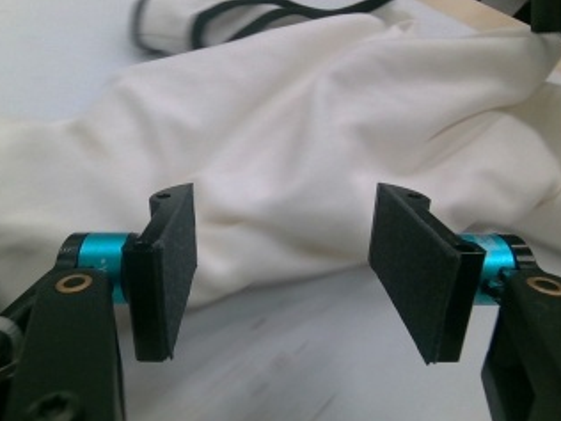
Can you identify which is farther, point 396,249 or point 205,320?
point 205,320

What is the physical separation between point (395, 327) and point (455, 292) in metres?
0.073

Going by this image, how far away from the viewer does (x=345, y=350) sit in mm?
133

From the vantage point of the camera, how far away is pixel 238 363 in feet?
0.404

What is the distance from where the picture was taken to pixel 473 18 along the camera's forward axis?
36.1 cm

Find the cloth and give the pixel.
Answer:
[300,150]

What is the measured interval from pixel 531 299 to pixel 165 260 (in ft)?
0.221

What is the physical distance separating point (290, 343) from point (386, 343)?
3.5 cm

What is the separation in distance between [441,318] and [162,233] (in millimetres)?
58

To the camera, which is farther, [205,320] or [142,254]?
[205,320]

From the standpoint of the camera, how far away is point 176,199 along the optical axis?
0.092 m

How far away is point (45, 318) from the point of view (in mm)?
59

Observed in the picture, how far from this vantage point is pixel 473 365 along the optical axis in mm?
140

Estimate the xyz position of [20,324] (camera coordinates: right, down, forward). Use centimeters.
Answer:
(-4.5, 2.0, 6.3)

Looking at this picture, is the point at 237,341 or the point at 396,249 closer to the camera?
the point at 396,249

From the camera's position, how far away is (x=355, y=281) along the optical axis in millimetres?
146

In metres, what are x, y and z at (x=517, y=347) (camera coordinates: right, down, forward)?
(0.040, 0.023, 0.068)

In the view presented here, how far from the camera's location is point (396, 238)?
0.316ft
